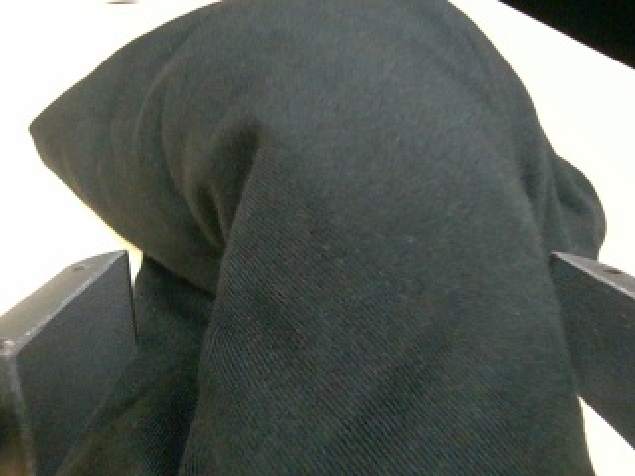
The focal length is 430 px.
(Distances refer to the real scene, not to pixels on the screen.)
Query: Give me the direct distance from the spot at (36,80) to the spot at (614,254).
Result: 28 cm
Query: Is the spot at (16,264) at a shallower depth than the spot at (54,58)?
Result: Yes
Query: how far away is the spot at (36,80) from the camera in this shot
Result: 21 cm
